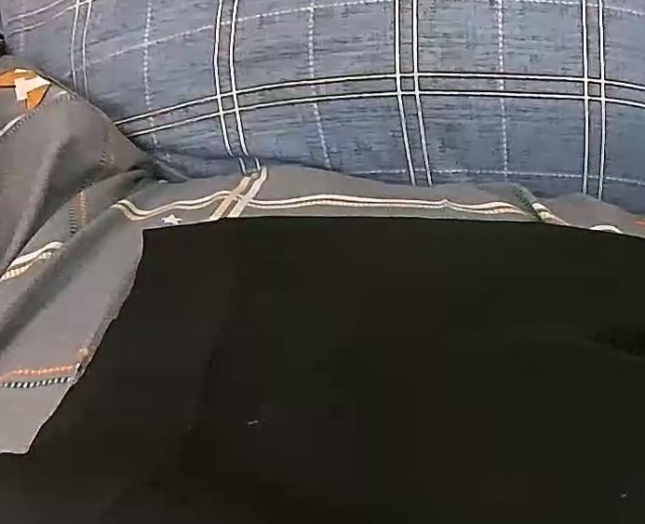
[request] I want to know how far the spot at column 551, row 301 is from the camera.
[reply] I'd say 248 millimeters.
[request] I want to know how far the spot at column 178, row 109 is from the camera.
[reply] I'd say 513 millimeters.
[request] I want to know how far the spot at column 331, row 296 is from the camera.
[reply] I'd say 274 millimeters.
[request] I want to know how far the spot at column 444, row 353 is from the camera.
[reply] I'd say 230 millimeters.
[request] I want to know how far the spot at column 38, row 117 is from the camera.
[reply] I'd say 444 millimeters.
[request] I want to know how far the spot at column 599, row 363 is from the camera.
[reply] I'd say 210 millimeters.
